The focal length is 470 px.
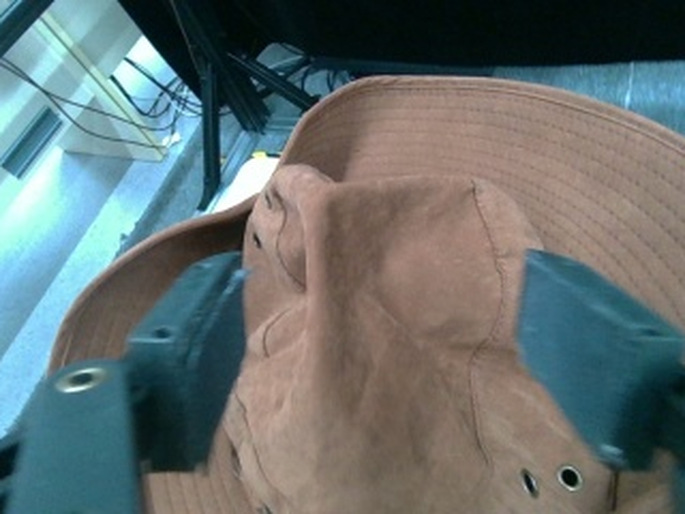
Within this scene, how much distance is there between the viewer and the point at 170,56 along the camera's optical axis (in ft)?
4.30

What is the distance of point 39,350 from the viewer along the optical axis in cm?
140.3

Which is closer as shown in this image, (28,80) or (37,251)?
(28,80)

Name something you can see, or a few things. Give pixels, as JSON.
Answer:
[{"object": "hat", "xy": [394, 266]}]

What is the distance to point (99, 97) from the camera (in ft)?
4.60

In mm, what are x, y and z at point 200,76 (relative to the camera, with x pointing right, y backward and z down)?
(-395, -1277, -501)

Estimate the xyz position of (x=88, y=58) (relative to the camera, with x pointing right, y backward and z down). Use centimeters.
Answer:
(-75.0, -135.0, -58.5)

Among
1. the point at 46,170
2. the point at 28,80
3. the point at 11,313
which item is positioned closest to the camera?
the point at 28,80

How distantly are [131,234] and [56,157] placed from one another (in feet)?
2.19

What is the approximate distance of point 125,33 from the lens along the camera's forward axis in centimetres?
144.4

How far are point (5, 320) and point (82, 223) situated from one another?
0.40 m

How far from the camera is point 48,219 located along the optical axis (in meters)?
1.70

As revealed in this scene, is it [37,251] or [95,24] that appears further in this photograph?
[37,251]

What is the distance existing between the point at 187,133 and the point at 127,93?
0.786 ft

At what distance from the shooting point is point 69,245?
159.7 centimetres

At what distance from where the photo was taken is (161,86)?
5.348 ft

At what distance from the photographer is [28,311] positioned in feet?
4.90

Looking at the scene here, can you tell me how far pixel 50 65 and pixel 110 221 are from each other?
1.757ft
